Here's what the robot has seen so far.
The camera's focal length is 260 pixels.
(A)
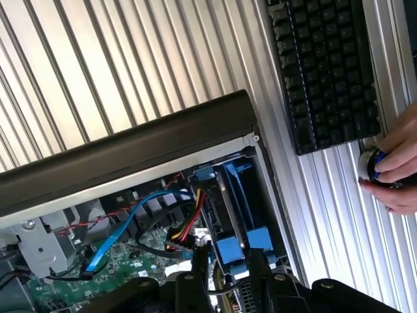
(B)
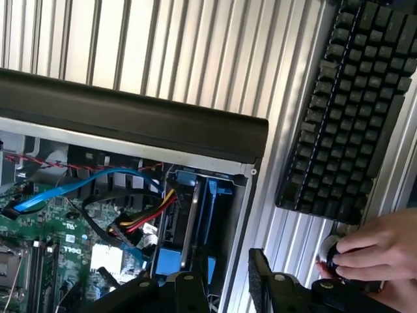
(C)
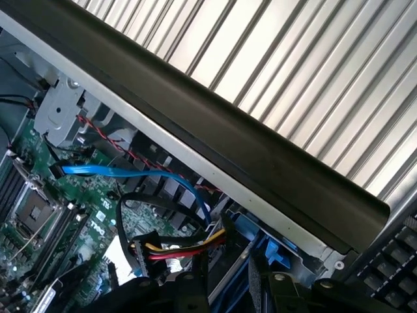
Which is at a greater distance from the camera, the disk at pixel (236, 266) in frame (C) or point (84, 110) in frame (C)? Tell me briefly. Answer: It's point (84, 110) in frame (C).
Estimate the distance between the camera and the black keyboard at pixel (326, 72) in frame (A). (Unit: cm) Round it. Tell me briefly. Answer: It's roughly 35 centimetres from the lens.
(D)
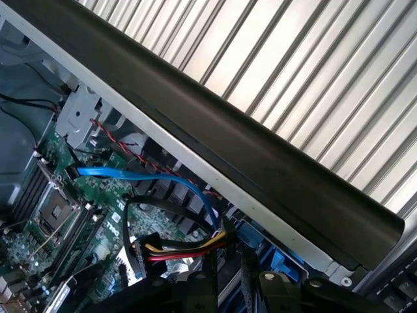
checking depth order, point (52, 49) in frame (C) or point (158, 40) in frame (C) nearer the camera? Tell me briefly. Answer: It looks like point (52, 49) in frame (C) is nearer.
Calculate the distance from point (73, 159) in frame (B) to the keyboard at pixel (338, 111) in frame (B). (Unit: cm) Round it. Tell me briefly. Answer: About 33 centimetres apart.
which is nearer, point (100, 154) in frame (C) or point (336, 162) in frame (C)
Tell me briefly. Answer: It looks like point (336, 162) in frame (C) is nearer.
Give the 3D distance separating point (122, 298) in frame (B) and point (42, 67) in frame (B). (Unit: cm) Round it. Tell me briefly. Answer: Close to 39 centimetres.
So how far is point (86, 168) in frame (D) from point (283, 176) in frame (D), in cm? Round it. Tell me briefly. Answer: Looks like 18 centimetres.
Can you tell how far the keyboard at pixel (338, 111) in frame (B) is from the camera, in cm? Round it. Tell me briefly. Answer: Roughly 33 centimetres.
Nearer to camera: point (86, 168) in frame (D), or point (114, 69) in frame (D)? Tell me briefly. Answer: That's point (114, 69) in frame (D).
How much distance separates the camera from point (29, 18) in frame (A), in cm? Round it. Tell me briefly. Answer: Roughly 36 centimetres from the viewpoint.
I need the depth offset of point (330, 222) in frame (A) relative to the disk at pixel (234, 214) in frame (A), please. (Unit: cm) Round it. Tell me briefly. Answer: Close to 16 centimetres.
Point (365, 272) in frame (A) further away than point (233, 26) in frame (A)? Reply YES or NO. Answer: YES
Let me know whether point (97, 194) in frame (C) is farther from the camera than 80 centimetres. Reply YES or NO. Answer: NO
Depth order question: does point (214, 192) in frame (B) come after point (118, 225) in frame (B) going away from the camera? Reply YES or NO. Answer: YES
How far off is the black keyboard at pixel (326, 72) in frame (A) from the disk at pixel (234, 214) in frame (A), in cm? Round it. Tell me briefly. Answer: That's roughly 24 centimetres.
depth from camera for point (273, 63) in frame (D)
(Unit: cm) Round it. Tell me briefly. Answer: Close to 32 centimetres.
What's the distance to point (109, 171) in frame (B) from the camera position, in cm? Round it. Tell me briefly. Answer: Roughly 25 centimetres.
